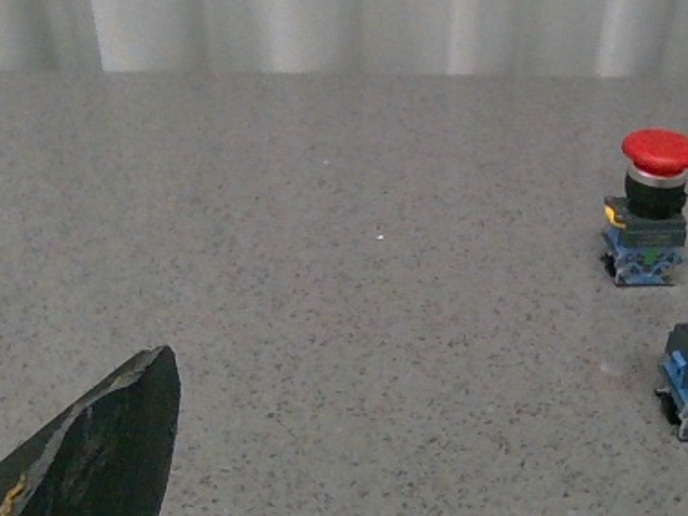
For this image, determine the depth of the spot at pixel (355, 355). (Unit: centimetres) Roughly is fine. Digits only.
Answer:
33
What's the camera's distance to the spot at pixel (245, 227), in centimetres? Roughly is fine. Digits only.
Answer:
43
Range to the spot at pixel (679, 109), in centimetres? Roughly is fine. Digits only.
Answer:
58
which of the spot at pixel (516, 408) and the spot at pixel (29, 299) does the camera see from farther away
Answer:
spot at pixel (29, 299)
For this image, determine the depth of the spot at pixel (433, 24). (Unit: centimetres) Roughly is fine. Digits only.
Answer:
63
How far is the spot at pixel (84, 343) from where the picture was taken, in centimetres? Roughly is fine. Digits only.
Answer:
35
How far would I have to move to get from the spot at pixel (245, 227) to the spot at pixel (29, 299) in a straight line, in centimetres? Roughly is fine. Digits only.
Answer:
12
